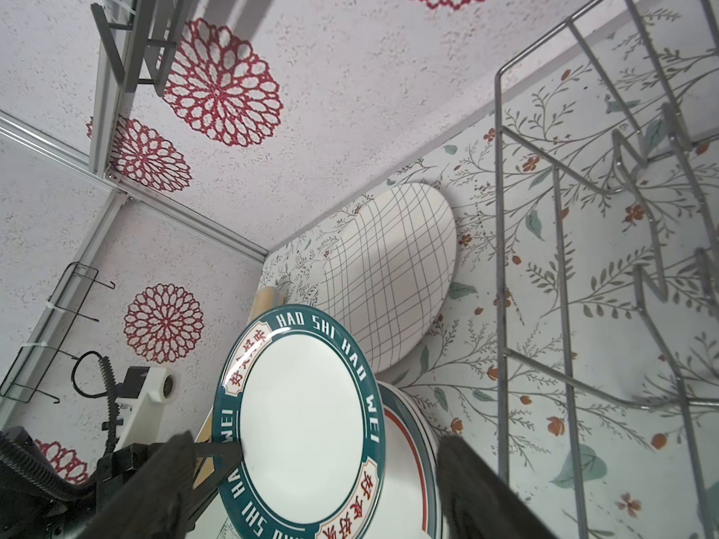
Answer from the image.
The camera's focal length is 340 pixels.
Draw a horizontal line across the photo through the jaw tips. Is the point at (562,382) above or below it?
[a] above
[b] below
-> a
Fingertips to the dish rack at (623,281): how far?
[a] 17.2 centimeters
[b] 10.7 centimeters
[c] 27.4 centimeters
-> c
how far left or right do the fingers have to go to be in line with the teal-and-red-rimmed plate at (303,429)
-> left by 1.2 centimeters
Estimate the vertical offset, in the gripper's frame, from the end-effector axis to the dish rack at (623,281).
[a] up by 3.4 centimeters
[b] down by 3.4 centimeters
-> b
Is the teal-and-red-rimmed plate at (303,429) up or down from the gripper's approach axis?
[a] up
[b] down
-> b
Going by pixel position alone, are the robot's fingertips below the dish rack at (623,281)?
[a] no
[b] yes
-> b
